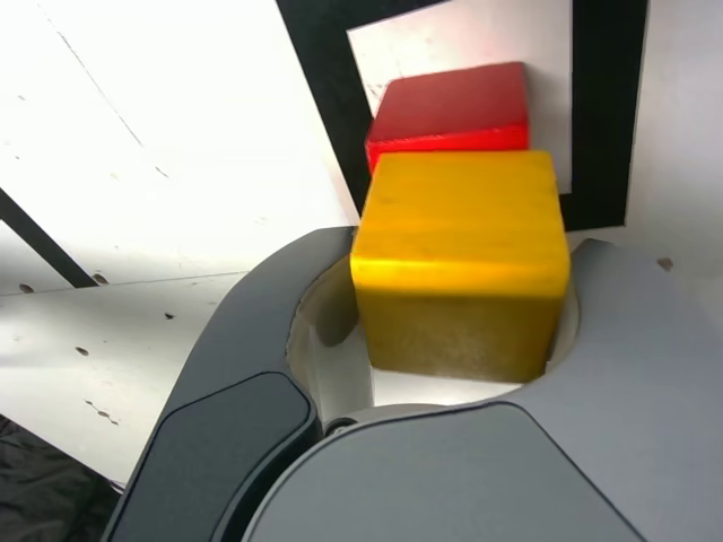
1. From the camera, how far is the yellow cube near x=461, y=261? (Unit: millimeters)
81 mm
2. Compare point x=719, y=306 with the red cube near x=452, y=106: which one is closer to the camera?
The red cube near x=452, y=106
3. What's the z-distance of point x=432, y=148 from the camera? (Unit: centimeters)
10.9 cm
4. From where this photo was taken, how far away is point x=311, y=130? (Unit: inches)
6.2 in
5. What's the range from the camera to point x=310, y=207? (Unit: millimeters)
182 mm
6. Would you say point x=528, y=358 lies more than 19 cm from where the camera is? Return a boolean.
False
